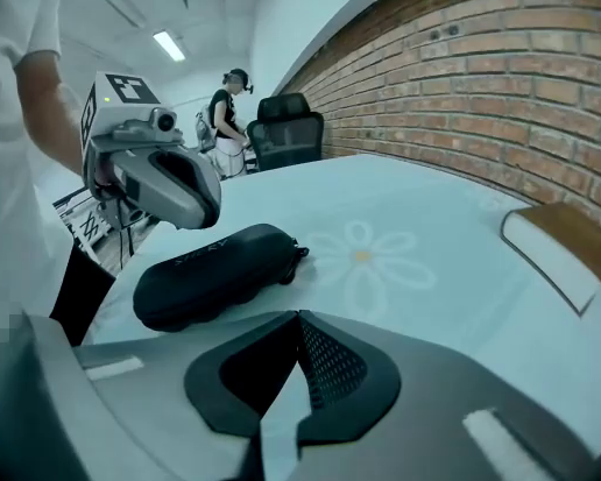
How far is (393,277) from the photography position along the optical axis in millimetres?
166

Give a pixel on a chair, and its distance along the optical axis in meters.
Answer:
(290, 126), 0.982 meters

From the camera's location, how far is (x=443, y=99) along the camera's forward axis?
0.348m

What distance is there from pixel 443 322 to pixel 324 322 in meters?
0.107

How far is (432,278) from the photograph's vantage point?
15.3 centimetres

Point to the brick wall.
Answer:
(532, 62)

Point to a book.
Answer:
(563, 240)

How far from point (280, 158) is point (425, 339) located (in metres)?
1.168

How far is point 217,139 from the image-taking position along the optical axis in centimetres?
121.0

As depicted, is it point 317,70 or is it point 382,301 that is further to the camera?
point 317,70

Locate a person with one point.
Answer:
(231,108)

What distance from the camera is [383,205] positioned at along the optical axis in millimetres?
294

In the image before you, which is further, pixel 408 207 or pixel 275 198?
pixel 275 198

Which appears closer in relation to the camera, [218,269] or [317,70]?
[218,269]

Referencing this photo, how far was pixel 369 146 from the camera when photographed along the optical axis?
75.5 centimetres

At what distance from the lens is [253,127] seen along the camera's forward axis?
0.982m

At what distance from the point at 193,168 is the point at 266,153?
41.32 inches

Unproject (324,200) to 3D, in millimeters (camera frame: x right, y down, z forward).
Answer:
(47, -78, 341)

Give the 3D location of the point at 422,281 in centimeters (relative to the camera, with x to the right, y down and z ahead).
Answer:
(12.1, 4.2, 15.4)

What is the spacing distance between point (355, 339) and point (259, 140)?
1209mm

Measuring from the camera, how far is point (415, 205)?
0.277 metres
